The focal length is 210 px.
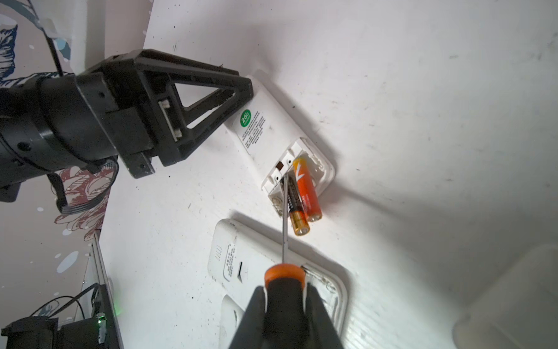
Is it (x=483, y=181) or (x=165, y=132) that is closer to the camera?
(x=483, y=181)

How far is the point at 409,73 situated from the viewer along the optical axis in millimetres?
117

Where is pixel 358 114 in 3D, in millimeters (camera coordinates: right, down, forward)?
(51, -36, 135)

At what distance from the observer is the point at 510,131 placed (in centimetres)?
8.7

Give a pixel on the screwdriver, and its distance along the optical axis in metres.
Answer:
[284,272], 0.089 metres

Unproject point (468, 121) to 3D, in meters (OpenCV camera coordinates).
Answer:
(0.089, -0.023, 0.097)

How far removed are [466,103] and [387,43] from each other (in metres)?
0.058

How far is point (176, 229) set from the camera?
0.294m

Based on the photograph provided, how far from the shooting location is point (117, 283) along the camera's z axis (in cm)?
44.1

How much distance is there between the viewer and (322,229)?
14.3 centimetres

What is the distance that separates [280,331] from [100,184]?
0.761 metres

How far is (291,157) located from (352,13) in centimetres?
10.3

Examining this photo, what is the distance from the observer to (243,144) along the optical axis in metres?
0.186

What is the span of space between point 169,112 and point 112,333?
0.465m

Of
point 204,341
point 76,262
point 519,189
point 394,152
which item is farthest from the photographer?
point 76,262

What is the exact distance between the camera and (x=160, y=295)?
11.91 inches

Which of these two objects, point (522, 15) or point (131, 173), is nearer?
point (522, 15)

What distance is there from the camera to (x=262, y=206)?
186 millimetres
